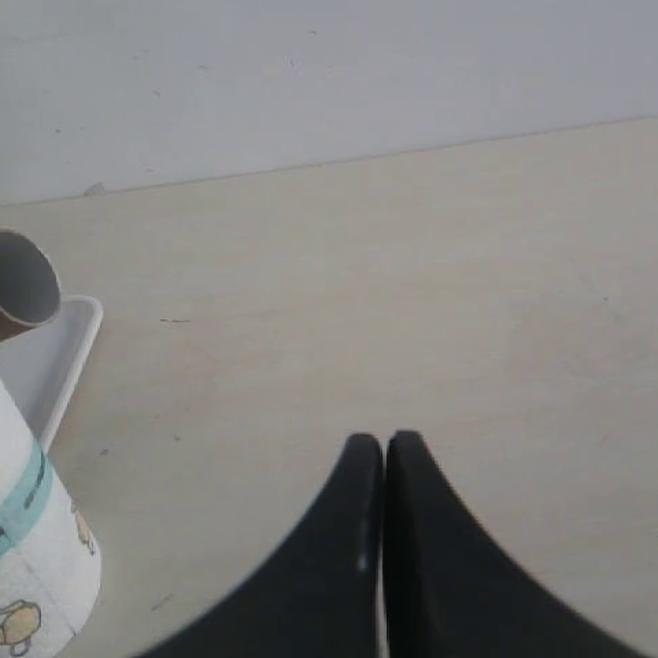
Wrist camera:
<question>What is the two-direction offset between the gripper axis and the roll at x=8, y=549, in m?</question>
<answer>Left by 0.141 m / down by 0.104 m</answer>
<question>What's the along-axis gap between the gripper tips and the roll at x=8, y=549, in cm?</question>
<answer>10.7 cm</answer>
